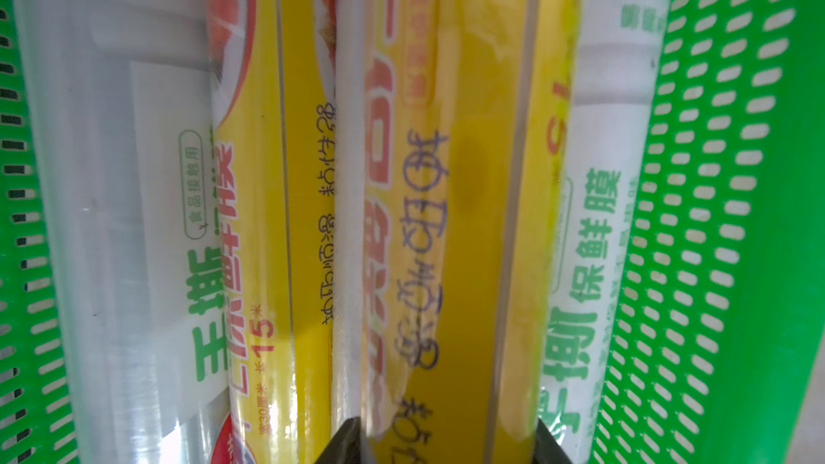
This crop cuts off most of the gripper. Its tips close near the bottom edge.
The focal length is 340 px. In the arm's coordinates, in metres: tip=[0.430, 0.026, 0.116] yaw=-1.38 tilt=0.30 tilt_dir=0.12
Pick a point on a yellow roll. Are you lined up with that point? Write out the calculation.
Yellow roll: at (453, 216)
Spot straight below the gripper: (436, 390)
Gap right in the picture ≈ 0.002 m
Gap up in the picture ≈ 0.061 m
Picture right, in the arm's axes = (cos(yaw), sin(yaw)) = (cos(-1.38), sin(-1.38)) = (0.190, -0.982)
Picture up, in the arm's axes = (-sin(yaw), cos(yaw)) = (0.982, 0.190)
Move = gap right · picture right + gap up · picture up = 0.002 · (0.190, -0.982) + 0.061 · (0.982, 0.190) = (0.060, 0.010) m
Goal = tip + move = (0.430, 0.026) + (0.060, 0.010) = (0.490, 0.036) m
Distance to move = √(0.060² + 0.010²) = 0.061 m
Lined up (within 0.02 m)? 0.061 ≥ 0.02, so no
